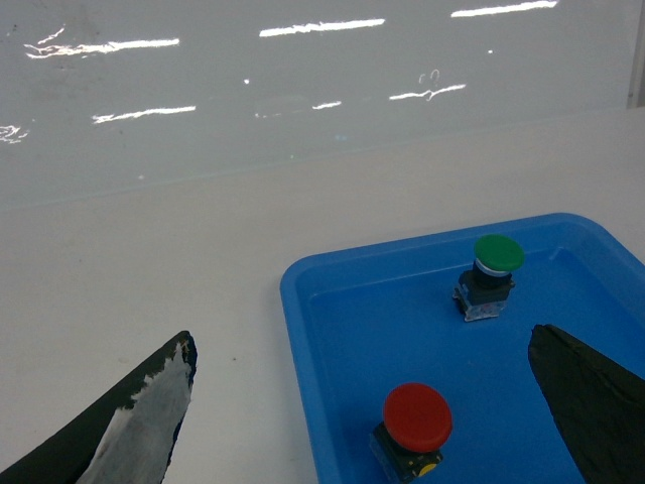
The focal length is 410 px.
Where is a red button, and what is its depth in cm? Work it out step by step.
Position in the image: (417, 418)
Edges: (395, 439), (440, 394)
Span in pixels = √((440 - 395)² + (439 - 394)²) = 64 px
Physical span ≈ 3.7 cm
Distance = focal length · physical span / span in pixels = 410 · 3.7 / 64 = 23.7 cm
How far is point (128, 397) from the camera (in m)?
0.076
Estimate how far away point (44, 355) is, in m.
0.346
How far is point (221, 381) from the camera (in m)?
0.325
